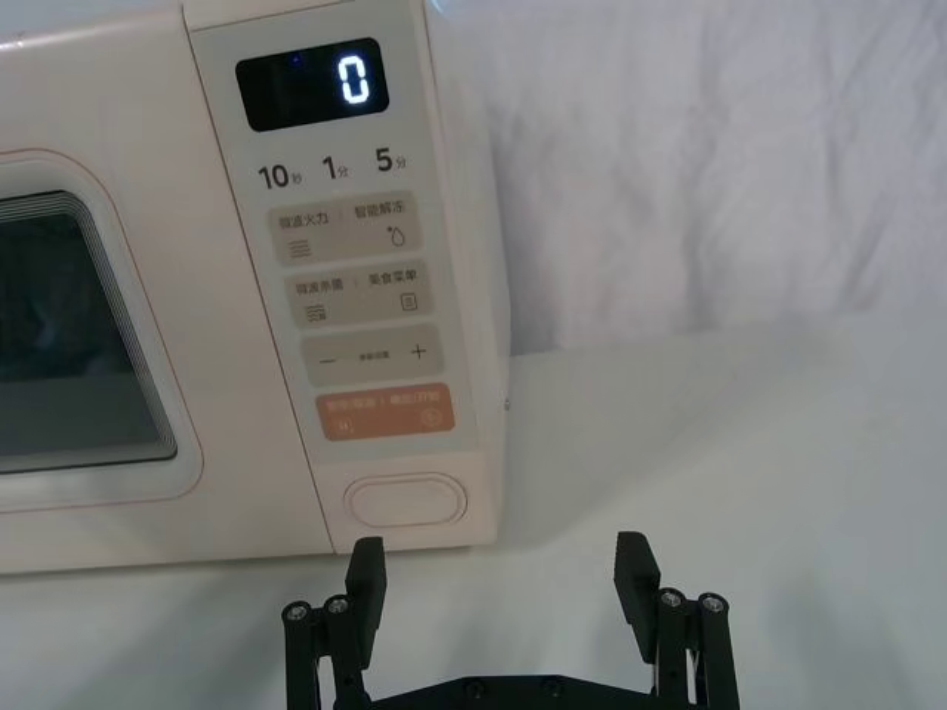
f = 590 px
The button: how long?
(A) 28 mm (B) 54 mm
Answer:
(B)
